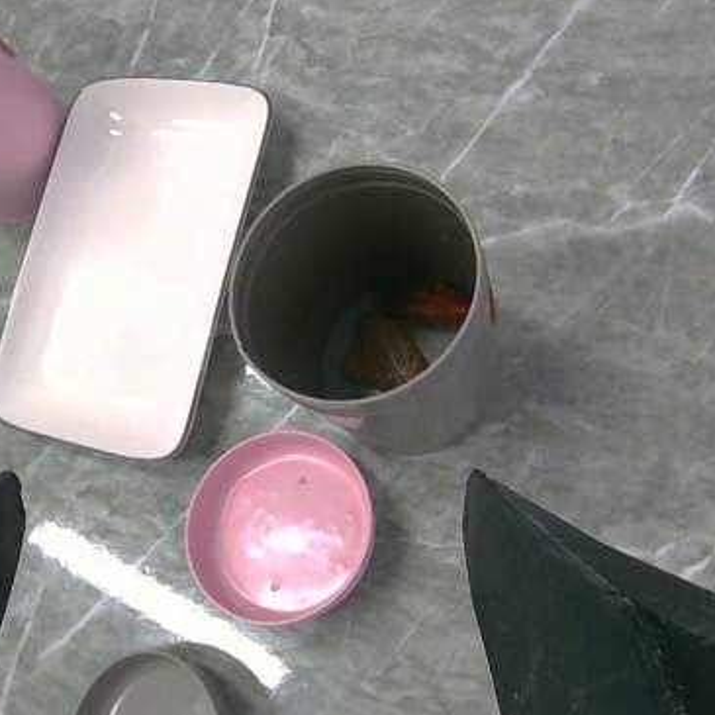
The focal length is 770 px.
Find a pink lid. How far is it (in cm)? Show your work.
Location: (279, 527)
Opposite edges: (280, 433), (280, 623)
Span in the image = 623 − 433 = 190 px
Physical span ≈ 10.9 cm
Distance from the camera = focal length × physical span ÷ span in the image = 770 × 10.9 ÷ 190 = 44.2 cm
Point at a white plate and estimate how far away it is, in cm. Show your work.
Location: (114, 312)
Opposite edges: (79, 442), (174, 80)
Span in the image = √((174 − 79)² + (442 − 80)²) = 374 px
Physical span ≈ 24.9 cm
Distance from the camera = focal length × physical span ÷ span in the image = 770 × 24.9 ÷ 374 = 51.3 cm
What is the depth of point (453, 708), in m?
0.41
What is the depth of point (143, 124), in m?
0.52
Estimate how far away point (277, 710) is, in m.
0.44
